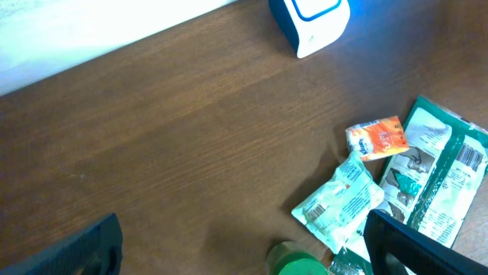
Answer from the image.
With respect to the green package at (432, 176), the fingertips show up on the left side of the frame.
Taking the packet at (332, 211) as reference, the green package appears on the right side in the photo.
